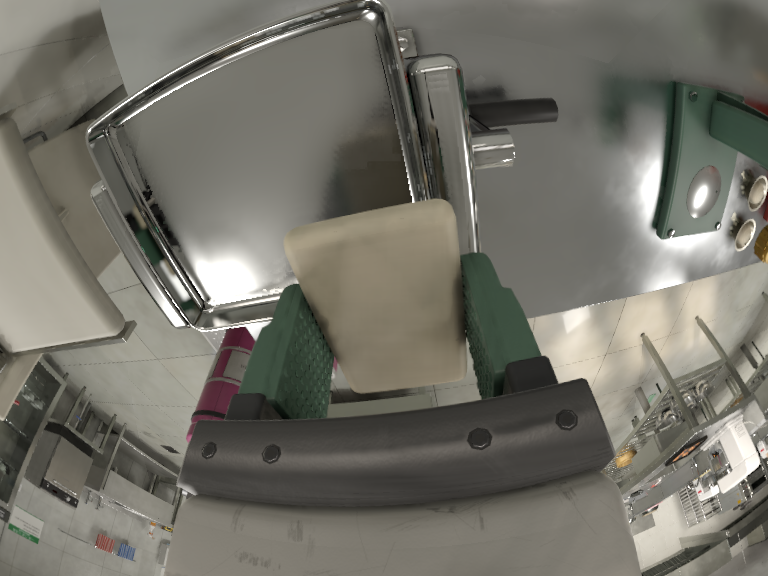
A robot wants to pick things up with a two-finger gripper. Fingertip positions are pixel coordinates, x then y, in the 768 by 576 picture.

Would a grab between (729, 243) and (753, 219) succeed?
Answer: Yes

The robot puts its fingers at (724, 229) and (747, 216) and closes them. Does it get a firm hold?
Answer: No

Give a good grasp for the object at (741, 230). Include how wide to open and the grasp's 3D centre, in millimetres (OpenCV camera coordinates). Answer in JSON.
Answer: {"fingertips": [[730, 250], [751, 213]], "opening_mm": 90, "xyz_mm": [693, -109, 366]}

